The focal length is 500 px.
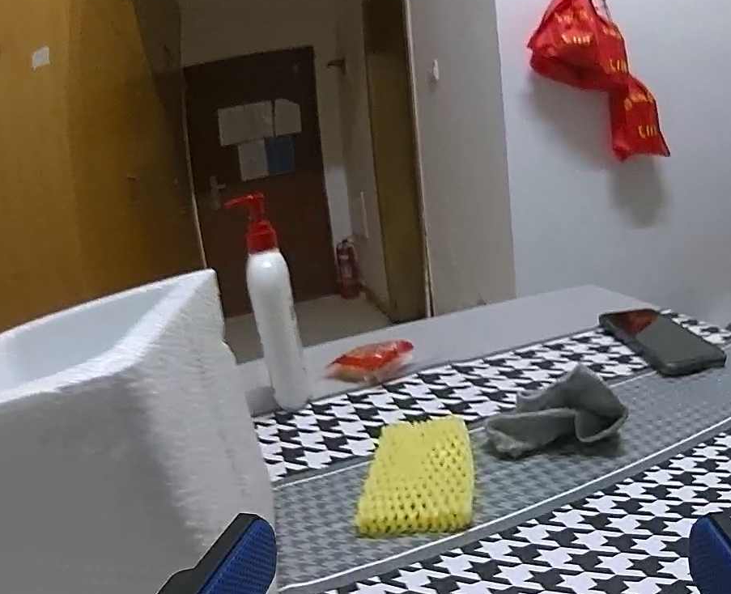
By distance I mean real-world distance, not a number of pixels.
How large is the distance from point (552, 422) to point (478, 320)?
0.315 metres

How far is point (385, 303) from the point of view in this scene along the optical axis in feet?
10.719

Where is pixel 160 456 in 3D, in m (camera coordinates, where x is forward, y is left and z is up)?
(0.146, 0.068, -0.048)

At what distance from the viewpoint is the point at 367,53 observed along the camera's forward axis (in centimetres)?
275.7

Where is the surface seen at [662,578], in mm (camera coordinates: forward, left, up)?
(186, -144, -139)

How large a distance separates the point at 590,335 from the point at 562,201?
42.38 inches

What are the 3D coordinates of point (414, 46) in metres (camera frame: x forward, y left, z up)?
(2.013, -0.156, 1.115)

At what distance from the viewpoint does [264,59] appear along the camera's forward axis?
3.597m

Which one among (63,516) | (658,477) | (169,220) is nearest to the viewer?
(63,516)

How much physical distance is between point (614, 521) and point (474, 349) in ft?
0.997

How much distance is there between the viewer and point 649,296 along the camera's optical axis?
63.98 inches

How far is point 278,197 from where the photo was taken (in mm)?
3857

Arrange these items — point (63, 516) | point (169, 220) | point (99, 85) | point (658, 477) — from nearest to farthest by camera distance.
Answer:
point (63, 516) → point (658, 477) → point (99, 85) → point (169, 220)

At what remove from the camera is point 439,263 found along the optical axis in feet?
7.115

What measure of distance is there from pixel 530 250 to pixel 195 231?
2.836 m

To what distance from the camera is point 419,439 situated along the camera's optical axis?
34.7cm

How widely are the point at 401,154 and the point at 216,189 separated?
1.653m

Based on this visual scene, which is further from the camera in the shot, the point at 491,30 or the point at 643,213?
the point at 643,213

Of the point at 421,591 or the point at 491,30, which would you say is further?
the point at 491,30

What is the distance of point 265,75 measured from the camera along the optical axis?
363.1 cm

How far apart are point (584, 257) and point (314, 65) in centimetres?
298.9

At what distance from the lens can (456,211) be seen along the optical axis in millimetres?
1877

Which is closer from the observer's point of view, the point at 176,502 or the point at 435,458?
the point at 176,502
